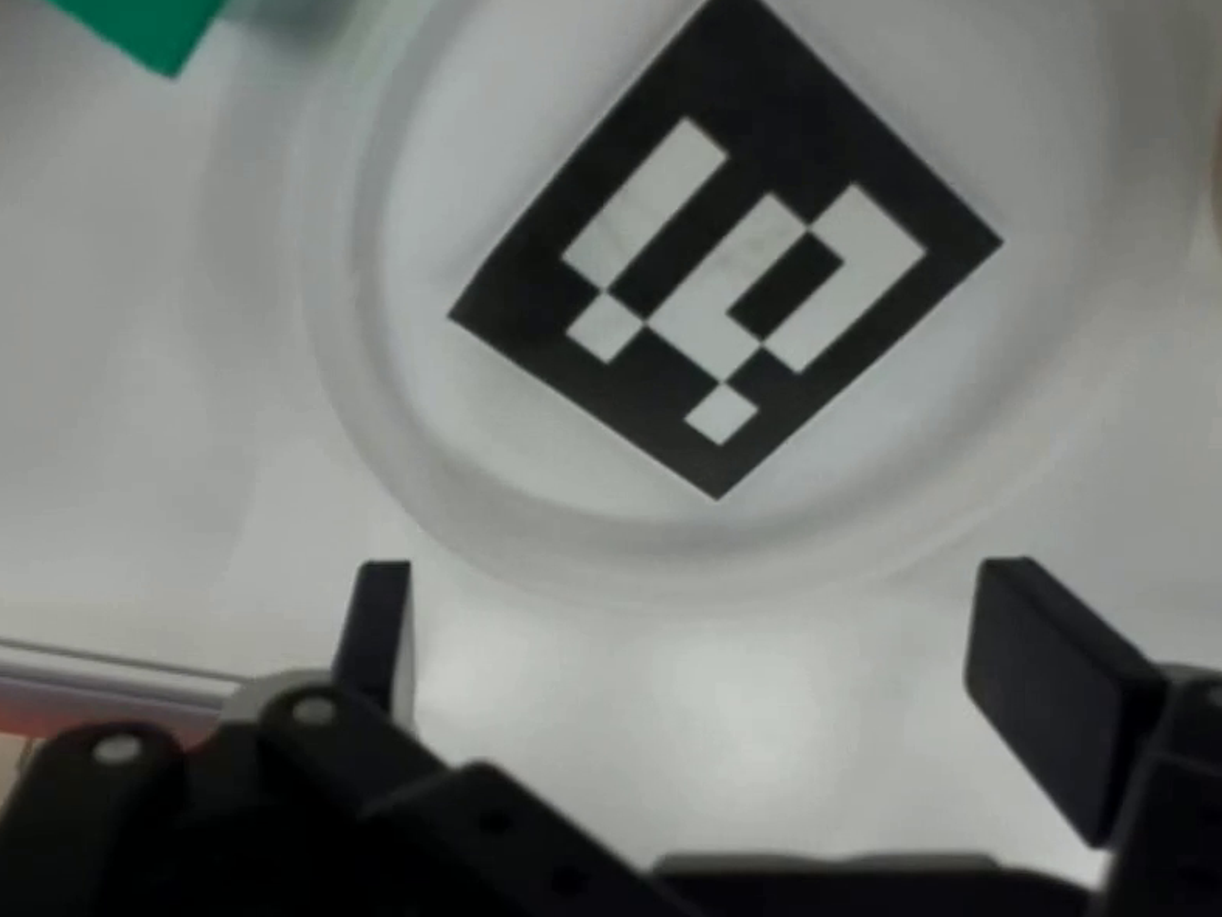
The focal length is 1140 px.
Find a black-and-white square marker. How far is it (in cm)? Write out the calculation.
Location: (745, 241)
Edge pixels: (574, 402), (868, 108)
Size in the image = √((868 - 574)² + (402 - 108)²) = 416 px
Physical size ≈ 5.6 cm
Distance = focal length × physical size / size in the image = 1140 × 5.6 / 416 = 15.3 cm
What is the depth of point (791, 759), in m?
0.214
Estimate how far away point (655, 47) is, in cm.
14.0
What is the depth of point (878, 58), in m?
0.143
